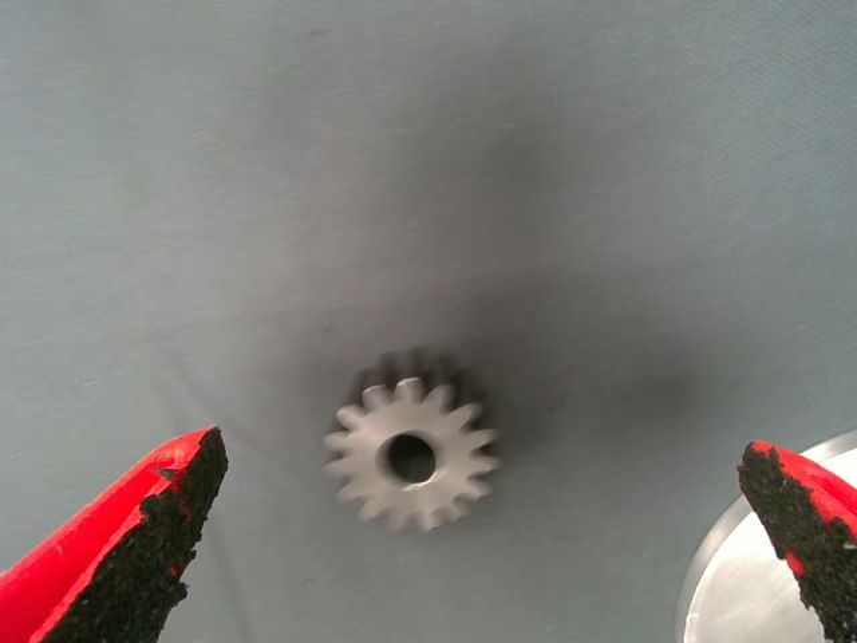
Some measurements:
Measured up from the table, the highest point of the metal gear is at 2.6 cm.
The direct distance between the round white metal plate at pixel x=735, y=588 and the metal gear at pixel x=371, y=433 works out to 13.2 cm.
